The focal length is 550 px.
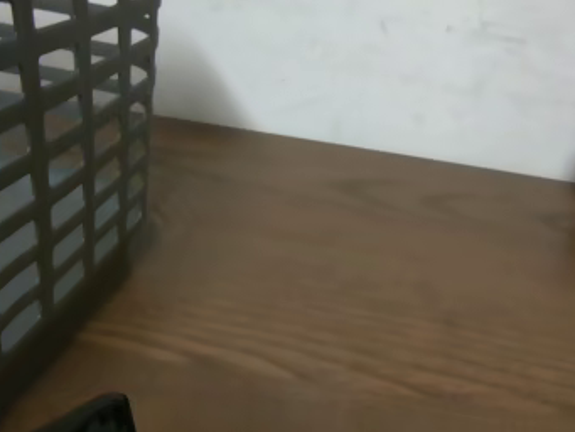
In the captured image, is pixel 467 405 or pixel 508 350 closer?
pixel 467 405

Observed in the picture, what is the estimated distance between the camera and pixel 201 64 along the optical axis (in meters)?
0.61

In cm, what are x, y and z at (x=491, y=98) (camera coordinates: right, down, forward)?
(21.7, -12.5, 55.9)

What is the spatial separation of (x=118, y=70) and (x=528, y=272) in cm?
33.0

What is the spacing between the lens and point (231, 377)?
0.32 meters

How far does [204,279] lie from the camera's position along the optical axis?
39.6 centimetres

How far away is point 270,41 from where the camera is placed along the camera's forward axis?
58.1 cm

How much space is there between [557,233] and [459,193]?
0.340ft

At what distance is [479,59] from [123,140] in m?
0.38

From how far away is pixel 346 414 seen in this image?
0.979 ft

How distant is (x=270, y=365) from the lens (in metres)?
0.33

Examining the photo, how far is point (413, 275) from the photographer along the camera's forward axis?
41.1cm

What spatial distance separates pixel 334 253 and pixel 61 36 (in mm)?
247

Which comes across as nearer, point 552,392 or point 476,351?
point 552,392

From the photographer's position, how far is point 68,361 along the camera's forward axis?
327 mm

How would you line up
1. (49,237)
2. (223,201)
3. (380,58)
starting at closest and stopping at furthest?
(49,237), (223,201), (380,58)

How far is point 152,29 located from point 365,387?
9.50 inches

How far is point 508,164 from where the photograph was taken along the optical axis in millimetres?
591

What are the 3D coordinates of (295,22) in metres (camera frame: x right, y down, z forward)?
(0.011, -0.195, 0.566)

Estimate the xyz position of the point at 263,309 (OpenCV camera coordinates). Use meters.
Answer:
(-0.014, 0.062, 0.371)

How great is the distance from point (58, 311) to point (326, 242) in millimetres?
201

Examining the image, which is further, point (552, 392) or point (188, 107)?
point (188, 107)

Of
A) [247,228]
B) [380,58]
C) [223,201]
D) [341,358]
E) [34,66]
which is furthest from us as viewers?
[380,58]
